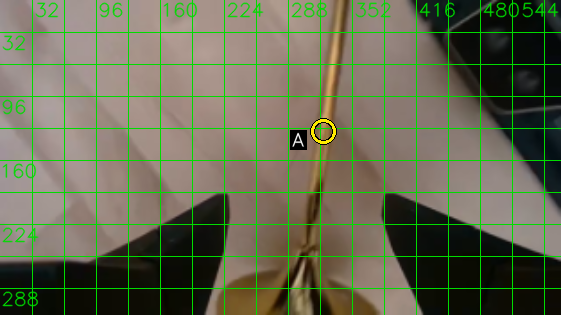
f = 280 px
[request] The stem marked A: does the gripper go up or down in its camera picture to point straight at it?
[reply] Up.
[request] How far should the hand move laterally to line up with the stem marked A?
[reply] Right by 1.0 centimetres.
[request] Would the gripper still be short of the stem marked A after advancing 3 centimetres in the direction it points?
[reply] Yes.
